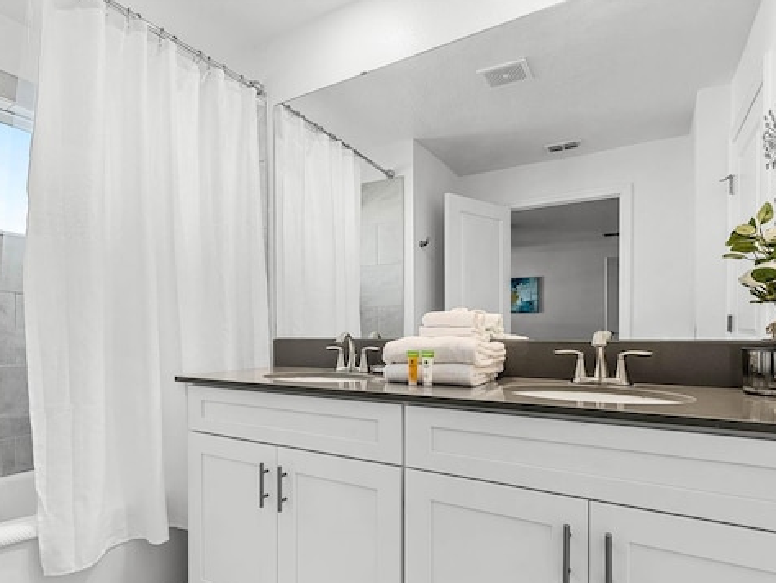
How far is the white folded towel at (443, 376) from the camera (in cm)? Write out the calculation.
Opposite edges: (383, 372), (498, 376)
Physical size: about 32.4 cm
Apparent size = sqrt((498 - 383)^2 + (376 - 372)^2) = 115 px
Focal length: about 510 px
Distance = focal length * physical size / apparent size = 510 * 32.4 / 115 = 143.7 cm
